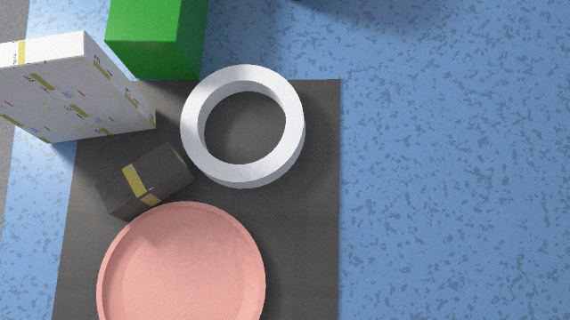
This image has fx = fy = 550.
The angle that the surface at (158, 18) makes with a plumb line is 90°.
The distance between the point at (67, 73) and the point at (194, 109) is 5 in.
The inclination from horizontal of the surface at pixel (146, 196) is 89°.
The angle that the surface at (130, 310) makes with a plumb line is 90°.
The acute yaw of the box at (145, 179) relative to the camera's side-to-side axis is 32°.
